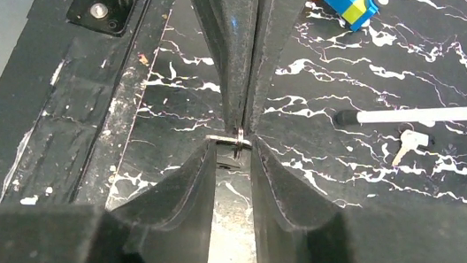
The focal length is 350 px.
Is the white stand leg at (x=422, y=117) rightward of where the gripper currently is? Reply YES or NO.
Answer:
YES
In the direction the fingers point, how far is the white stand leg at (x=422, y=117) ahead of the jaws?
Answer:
Around 0.141 metres to go.
